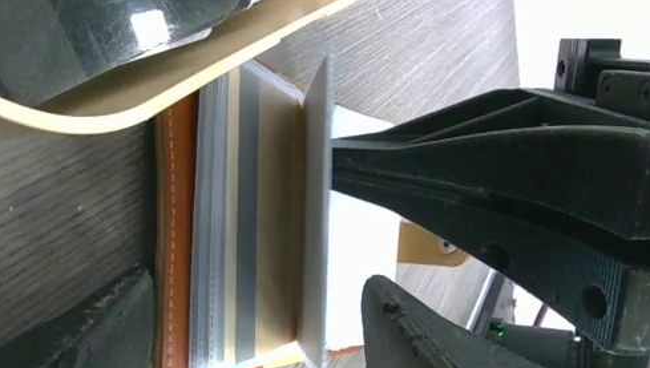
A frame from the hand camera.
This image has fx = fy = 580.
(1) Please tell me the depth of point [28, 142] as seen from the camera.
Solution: 118 mm or so.
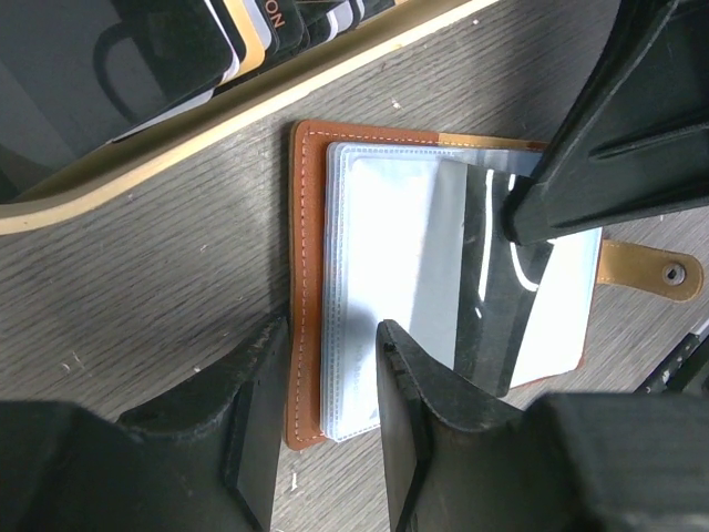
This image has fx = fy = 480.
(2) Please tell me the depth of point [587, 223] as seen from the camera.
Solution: 164 mm or so.
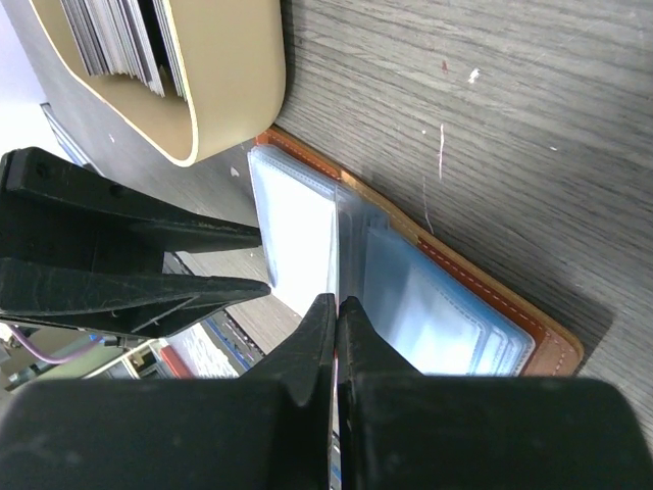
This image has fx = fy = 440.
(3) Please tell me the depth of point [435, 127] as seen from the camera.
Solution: 124 mm or so.
